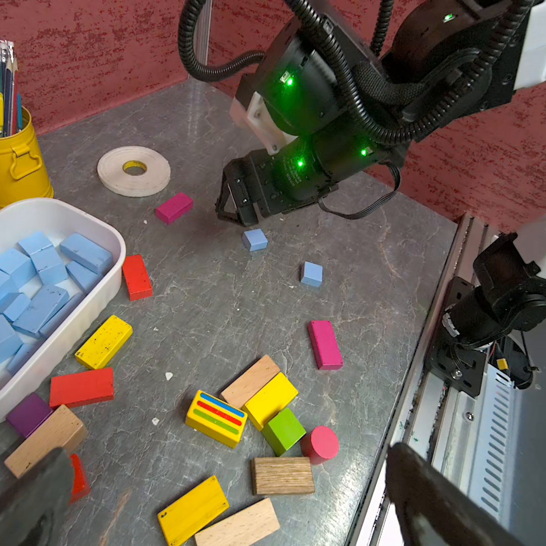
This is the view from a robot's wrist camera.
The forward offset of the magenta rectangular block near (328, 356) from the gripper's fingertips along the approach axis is 25 cm.
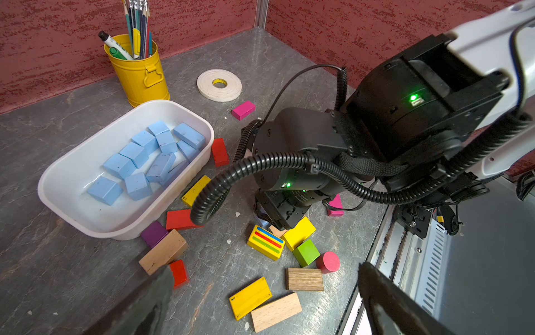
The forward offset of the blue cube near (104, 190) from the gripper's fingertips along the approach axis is 19 cm.
